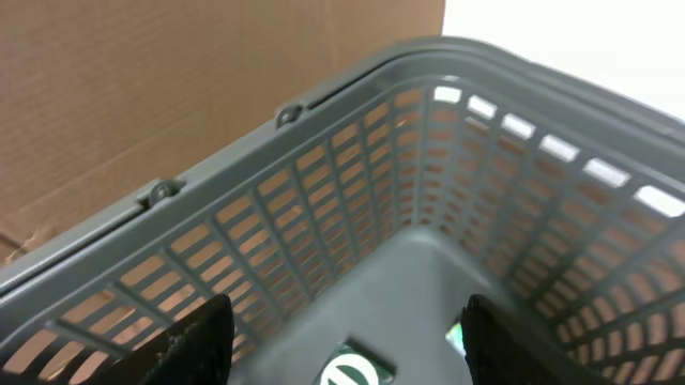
fingertip-to-grey basket @ (457, 148) lateral offset:
Right 11.0 cm
jaw tips to the grey basket @ (457, 148) forward along the gripper's axis:
25.2 cm
